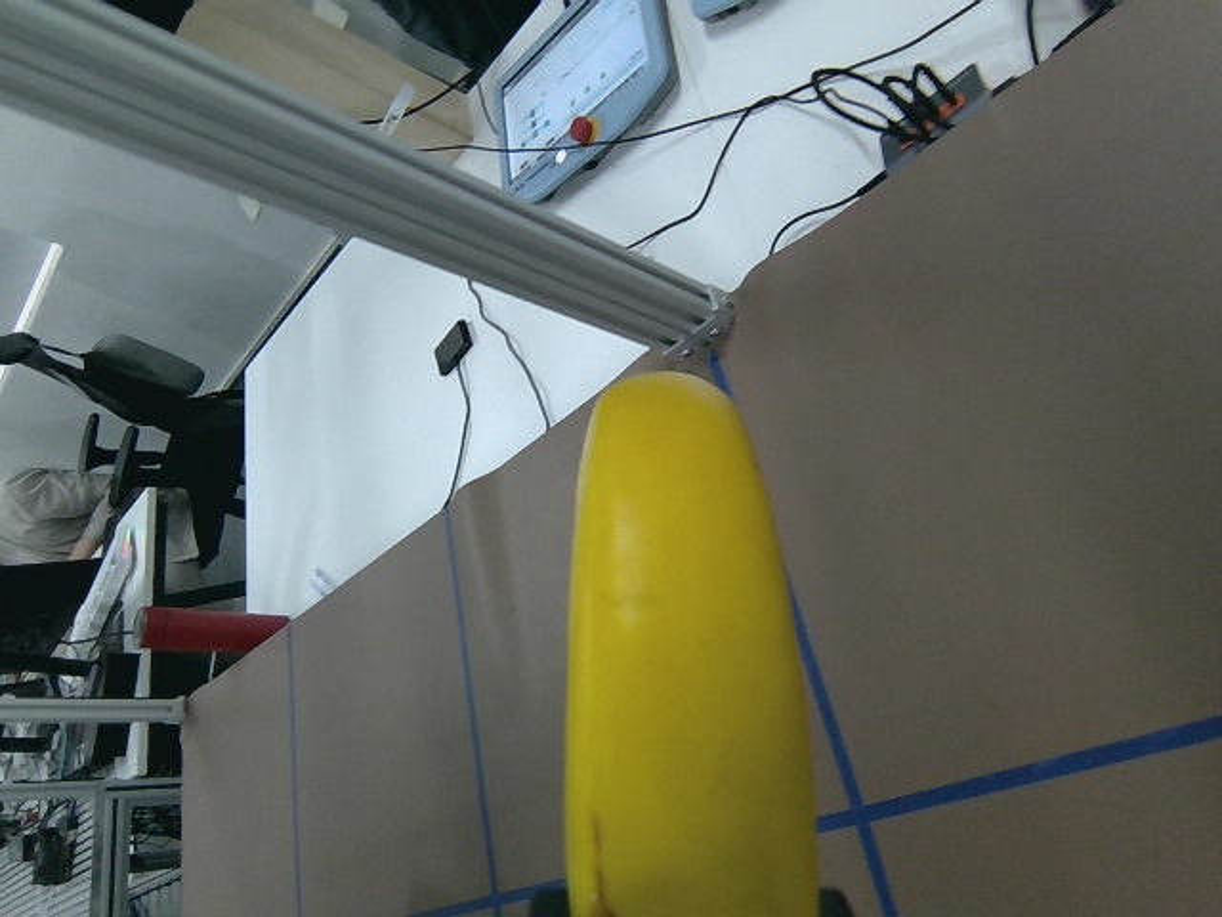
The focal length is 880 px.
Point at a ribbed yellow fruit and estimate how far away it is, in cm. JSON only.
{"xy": [690, 784], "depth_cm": 12.8}
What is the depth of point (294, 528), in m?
1.514
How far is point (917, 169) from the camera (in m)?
0.614
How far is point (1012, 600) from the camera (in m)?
0.516
